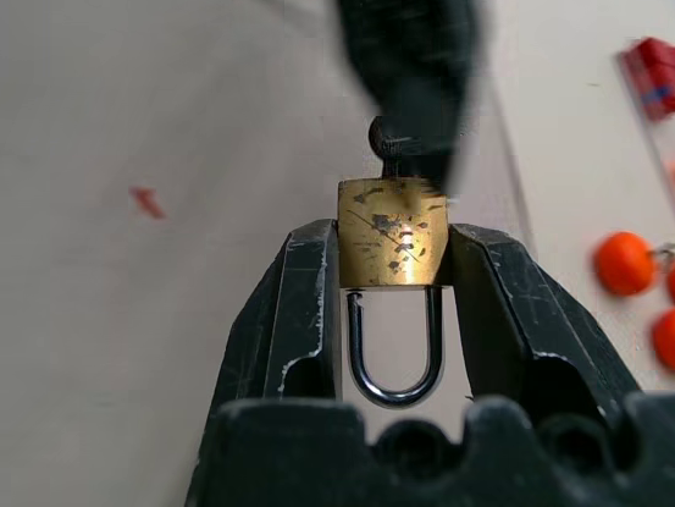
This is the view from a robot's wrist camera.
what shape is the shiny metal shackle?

it's shaped like a u.

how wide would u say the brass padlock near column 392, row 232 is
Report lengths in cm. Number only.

2.3

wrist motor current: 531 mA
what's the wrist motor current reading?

the wrist motor current is 531 mA.

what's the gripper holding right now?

it's holding a scuffed brass padlock between its jaws.

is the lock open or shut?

it looks open, with one end of the shackle free of the body.

